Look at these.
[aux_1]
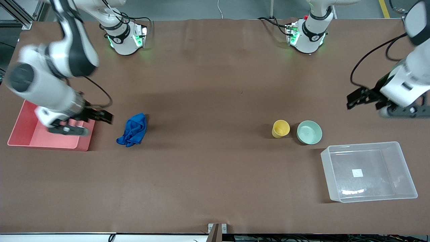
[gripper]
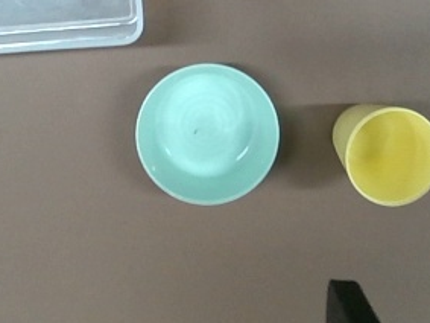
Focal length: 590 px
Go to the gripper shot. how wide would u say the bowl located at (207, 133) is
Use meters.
0.124

